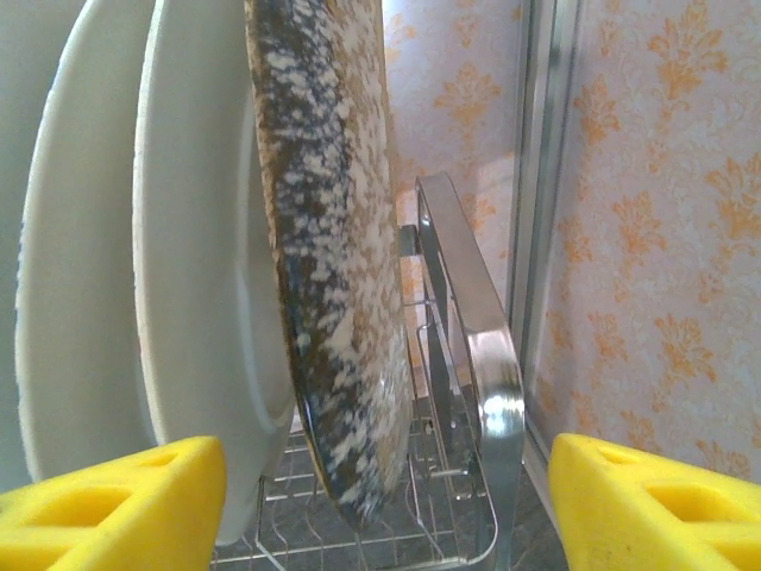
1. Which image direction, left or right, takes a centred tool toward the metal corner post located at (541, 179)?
Right.
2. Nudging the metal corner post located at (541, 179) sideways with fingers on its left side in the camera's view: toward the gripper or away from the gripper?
Away from the gripper.
